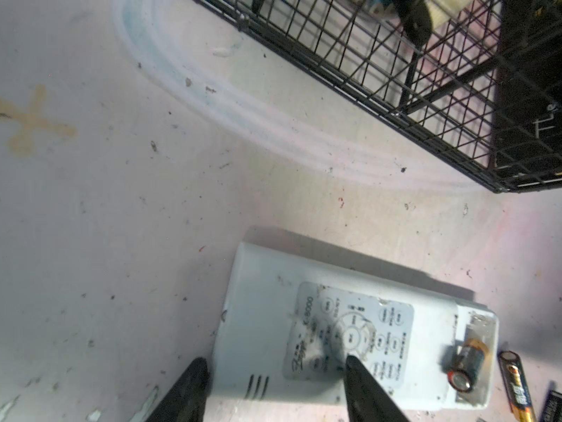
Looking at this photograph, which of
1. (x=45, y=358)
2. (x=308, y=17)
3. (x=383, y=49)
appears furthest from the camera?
(x=383, y=49)

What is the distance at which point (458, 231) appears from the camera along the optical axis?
0.491 feet

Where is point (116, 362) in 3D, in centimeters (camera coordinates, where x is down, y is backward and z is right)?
(5.3, -8.3, -6.2)

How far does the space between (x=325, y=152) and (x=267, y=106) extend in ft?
0.115

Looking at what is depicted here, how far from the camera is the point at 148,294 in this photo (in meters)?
0.089

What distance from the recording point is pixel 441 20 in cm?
10.2

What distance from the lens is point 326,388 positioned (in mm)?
85

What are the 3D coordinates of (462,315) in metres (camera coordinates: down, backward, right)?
(0.046, -0.111, 0.086)

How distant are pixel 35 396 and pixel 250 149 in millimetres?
116

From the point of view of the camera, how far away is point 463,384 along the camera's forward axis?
10.3 centimetres

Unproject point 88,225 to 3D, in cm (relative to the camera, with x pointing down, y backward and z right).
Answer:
(0.5, -8.5, -7.1)

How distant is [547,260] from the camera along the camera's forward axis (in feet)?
0.588

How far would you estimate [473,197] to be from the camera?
156 mm

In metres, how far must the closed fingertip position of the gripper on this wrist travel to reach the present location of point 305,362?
0.015

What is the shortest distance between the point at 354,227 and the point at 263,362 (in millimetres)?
75

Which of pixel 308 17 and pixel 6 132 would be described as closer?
pixel 6 132

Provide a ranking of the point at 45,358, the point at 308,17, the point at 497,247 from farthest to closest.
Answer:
the point at 497,247
the point at 308,17
the point at 45,358

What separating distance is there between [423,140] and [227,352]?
143 mm

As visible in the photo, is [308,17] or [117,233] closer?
[117,233]

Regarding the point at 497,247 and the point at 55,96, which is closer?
the point at 55,96

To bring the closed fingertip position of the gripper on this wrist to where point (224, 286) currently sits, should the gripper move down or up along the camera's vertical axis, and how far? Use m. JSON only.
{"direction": "up", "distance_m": 0.028}

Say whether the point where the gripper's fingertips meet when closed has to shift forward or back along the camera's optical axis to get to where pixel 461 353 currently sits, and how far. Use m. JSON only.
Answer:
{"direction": "forward", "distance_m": 0.019}

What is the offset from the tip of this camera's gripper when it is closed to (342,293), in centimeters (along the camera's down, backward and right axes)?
(-2.5, -1.1, 3.0)

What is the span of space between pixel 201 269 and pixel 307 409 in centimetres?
8.0

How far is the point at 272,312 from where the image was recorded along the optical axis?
0.288 ft

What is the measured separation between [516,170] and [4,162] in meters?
0.242

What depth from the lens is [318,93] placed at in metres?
0.123
